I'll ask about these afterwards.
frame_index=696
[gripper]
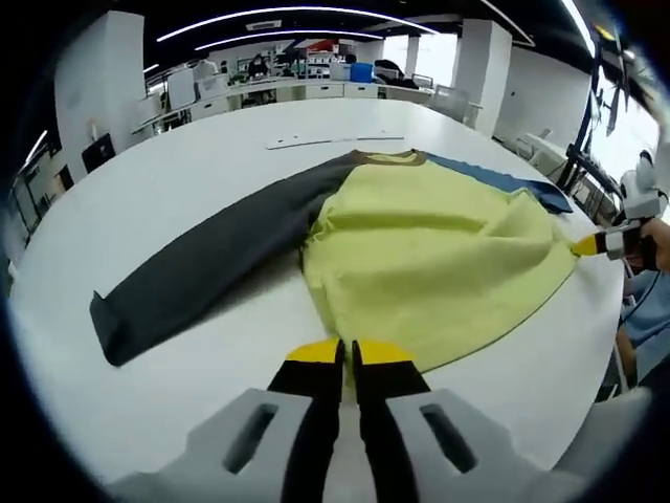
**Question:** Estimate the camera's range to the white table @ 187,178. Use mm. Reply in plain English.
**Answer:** The range from the camera to the white table @ 187,178 is 295mm.

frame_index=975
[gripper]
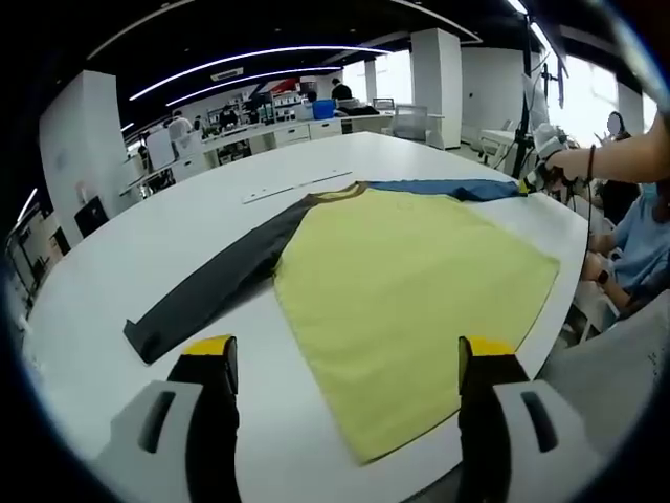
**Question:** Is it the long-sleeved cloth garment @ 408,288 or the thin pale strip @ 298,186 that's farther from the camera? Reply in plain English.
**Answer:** Comparing how far the long-sleeved cloth garment @ 408,288 and the thin pale strip @ 298,186 are from the camera, the farther is the thin pale strip.

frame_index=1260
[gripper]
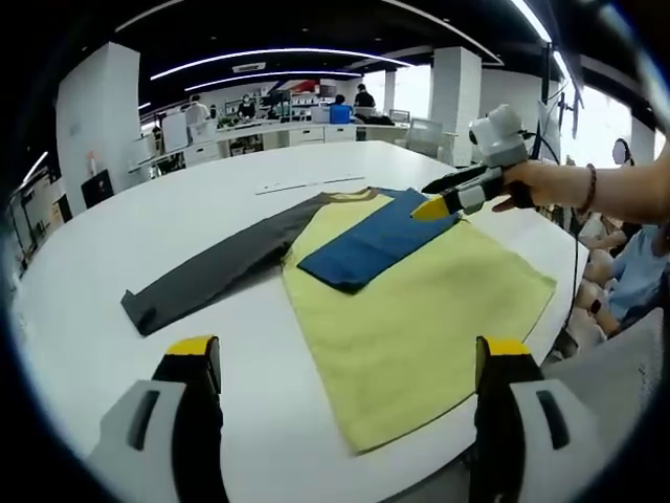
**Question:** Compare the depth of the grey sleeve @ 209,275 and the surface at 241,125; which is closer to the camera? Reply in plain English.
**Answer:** Checking the grey sleeve @ 209,275 against the surface at 241,125, the one with less depth is the grey sleeve @ 209,275.

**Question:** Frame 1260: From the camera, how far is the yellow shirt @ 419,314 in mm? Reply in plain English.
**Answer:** The yellow shirt @ 419,314 is at a depth of 221mm.

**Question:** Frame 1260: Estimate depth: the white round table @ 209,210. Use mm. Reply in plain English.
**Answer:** The depth at the white round table @ 209,210 is 425mm.

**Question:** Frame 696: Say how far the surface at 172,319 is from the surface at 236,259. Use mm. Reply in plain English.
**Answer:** As the crow flies, the surface at 172,319 to the surface at 236,259 is 78mm.

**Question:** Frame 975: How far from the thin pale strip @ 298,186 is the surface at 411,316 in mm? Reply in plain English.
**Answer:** The Euclidean distance from the surface at 411,316 to the thin pale strip @ 298,186 measures 426mm.

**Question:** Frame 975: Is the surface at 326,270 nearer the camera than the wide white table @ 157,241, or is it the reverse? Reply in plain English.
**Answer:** Between the surface at 326,270 and the wide white table @ 157,241, the one closer to the camera is the surface at 326,270.

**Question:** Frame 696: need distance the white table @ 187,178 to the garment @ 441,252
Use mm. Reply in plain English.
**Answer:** Measured in 3D, the distance from the white table @ 187,178 to the garment @ 441,252 is 387mm.

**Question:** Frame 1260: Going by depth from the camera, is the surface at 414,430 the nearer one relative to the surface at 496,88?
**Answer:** Yep.

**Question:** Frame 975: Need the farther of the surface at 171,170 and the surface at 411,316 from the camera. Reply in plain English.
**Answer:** Between the surface at 171,170 and the surface at 411,316, the more distant from the lens is the surface at 171,170.

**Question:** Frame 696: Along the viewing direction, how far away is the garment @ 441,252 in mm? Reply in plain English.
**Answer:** The garment @ 441,252 lies at roughly 163mm from the camera.

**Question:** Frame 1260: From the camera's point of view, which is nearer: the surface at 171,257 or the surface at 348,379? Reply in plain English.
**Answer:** Of the surface at 171,257 and the surface at 348,379, the camera is closer to the surface at 348,379.

